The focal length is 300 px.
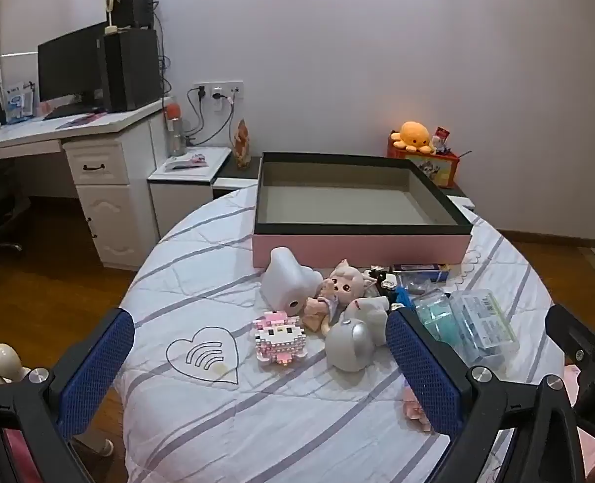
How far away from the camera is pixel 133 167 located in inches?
42.51

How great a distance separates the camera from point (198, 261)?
14.00 inches

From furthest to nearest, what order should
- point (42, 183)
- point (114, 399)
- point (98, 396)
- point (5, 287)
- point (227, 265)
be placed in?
1. point (42, 183)
2. point (5, 287)
3. point (114, 399)
4. point (227, 265)
5. point (98, 396)

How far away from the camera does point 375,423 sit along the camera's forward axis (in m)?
0.208

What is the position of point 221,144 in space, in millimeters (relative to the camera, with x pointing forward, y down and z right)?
(1487, -505, -387)

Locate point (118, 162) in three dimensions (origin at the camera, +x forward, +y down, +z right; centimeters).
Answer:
(99.2, -30.0, -68.3)

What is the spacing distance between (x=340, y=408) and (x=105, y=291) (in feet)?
4.454

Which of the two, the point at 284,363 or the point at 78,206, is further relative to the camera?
the point at 78,206

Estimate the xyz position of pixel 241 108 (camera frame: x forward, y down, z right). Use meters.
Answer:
(1.387, -0.660, -0.266)

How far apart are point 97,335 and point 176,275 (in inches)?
10.59

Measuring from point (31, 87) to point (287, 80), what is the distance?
1.679m

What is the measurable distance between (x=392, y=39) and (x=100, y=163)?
1.425 meters

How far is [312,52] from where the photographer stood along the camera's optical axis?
122.7cm

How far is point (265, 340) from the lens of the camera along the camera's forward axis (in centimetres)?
24.7

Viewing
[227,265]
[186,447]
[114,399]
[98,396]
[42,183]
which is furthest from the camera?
[42,183]

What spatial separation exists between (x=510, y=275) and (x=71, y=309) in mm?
1528

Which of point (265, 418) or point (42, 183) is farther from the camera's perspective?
point (42, 183)

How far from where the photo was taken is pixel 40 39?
1.046m

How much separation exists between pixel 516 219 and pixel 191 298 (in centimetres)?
215.1

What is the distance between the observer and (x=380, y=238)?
0.347 metres

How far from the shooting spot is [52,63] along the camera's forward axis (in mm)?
1017

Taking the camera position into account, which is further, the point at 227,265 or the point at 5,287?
the point at 5,287

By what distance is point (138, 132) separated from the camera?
107.3cm
